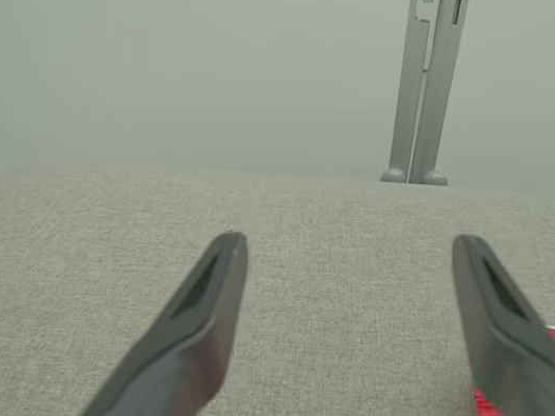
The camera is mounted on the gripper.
How far away from the viewer does the point at 384,51 sit (m)? No need to be exact.
Answer: approx. 0.72 metres
What depth would a depth sensor at the camera report for the point at 434,17 (m)? No need to be exact.
Answer: approx. 0.69 metres
Distance of the point at 184,23 relative to the point at 384,51 (m)? No need to be exact.
Answer: approx. 0.28 metres
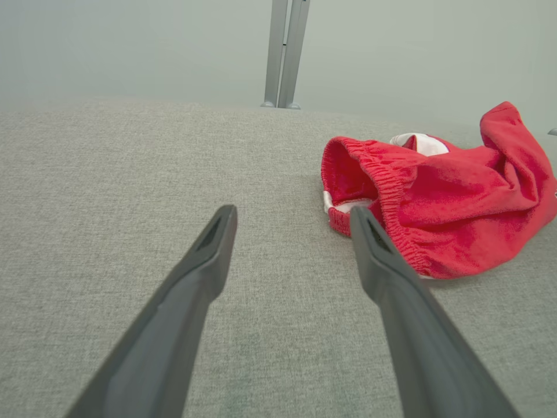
How far away from the viewer does the point at 253,75 sit (m)? No need to be exact.
Answer: approx. 0.66 metres
What depth would a depth sensor at the camera report for the point at 534,403 (m)? No need to be exact.
Answer: approx. 0.16 metres
Distance of the point at 253,75 relative to the point at 353,284 (m)? No need to be exact.
Answer: approx. 0.61 metres
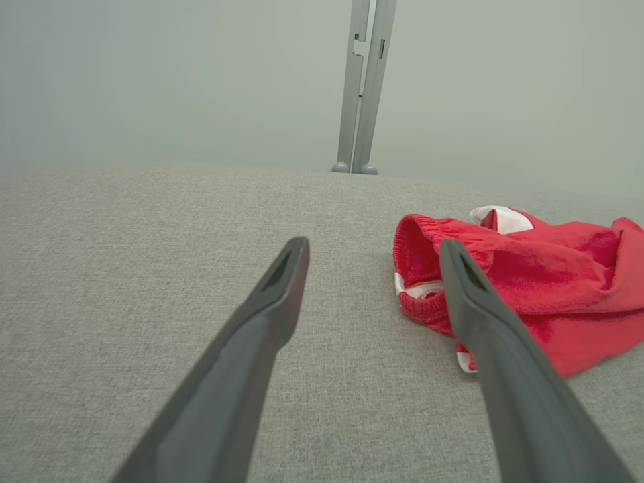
How far away from the viewer does the point at 455,359 sit (m)? No need to be exact.
Answer: approx. 0.21 metres
What depth would a depth sensor at the camera report for the point at 554,93 (m)? No need to be exact.
Answer: approx. 0.66 metres
Distance of the point at 433,332 relative to the point at 455,359 (m)? No need to be exact.
Answer: approx. 0.02 metres
